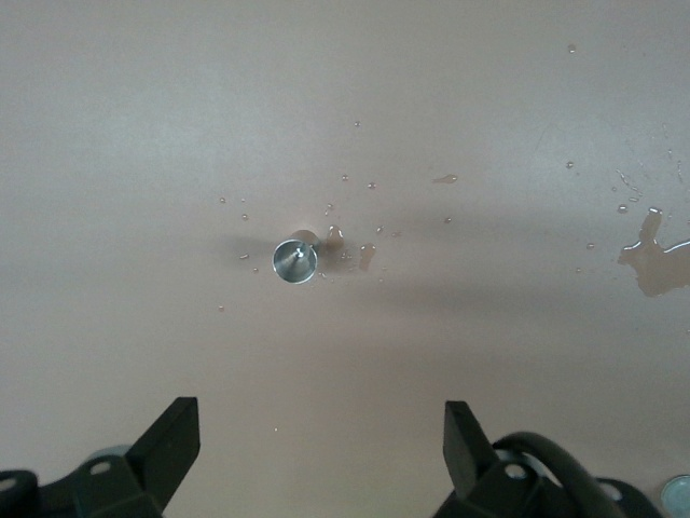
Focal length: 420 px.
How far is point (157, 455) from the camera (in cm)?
11.9
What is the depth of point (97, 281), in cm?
56.9
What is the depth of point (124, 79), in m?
0.517
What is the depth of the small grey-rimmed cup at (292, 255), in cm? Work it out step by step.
Real span ≈ 4.7 cm
Opposite edges: (273, 252), (316, 259)
Span in the image = √((316 - 273)² + (259 - 252)²) = 44 px
Depth = focal length · real span / span in the image = 420 · 4.7 / 44 = 44.9 cm
